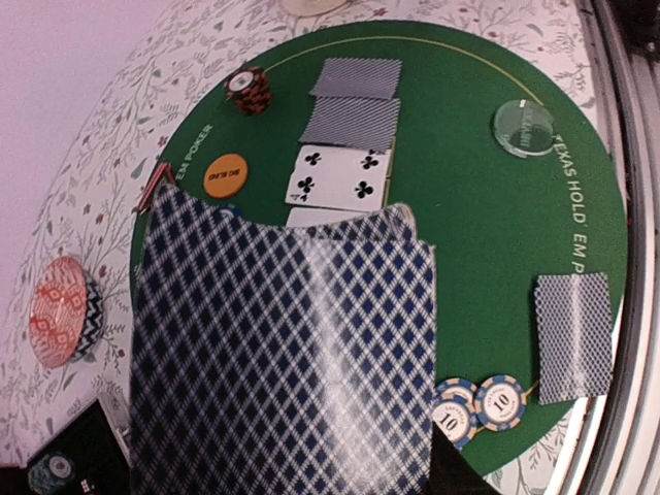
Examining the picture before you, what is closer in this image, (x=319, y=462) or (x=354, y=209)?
(x=319, y=462)

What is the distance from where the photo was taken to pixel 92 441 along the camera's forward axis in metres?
0.26

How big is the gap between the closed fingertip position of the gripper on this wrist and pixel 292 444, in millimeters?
41

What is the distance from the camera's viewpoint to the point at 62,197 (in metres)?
0.42

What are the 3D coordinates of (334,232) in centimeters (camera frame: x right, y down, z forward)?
(0.2, -0.2, 7.6)

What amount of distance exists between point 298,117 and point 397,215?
0.950 feet

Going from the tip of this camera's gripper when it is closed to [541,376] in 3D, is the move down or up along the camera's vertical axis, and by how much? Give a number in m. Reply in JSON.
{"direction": "down", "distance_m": 0.041}

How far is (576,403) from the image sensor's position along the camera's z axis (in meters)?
0.20

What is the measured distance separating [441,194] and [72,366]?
43.3 cm

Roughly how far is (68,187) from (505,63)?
0.59 metres

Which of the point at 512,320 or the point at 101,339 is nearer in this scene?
the point at 512,320

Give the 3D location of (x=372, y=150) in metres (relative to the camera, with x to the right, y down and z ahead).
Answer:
(0.040, -0.081, 0.299)

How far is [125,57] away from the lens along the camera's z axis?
0.50 meters

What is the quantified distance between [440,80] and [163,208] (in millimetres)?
329

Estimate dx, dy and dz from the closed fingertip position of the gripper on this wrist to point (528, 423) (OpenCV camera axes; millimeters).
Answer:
(142, 77, 105)

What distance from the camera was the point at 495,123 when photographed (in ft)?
0.91

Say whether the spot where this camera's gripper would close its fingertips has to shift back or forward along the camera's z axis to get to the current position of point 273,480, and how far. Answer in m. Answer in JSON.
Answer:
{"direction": "back", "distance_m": 0.040}

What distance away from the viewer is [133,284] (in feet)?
1.06

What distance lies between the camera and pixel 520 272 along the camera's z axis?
23.7 cm

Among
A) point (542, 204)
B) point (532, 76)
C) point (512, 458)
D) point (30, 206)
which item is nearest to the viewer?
point (512, 458)

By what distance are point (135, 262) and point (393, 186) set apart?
26.9 cm

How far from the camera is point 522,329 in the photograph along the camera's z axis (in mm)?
223

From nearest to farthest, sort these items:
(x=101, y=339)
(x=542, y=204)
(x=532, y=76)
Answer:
(x=542, y=204) → (x=532, y=76) → (x=101, y=339)

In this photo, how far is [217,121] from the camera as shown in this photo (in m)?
0.37

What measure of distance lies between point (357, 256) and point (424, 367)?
26 mm

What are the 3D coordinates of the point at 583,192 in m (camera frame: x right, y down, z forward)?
(0.215, -0.042, 0.240)

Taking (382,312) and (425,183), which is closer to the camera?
(382,312)
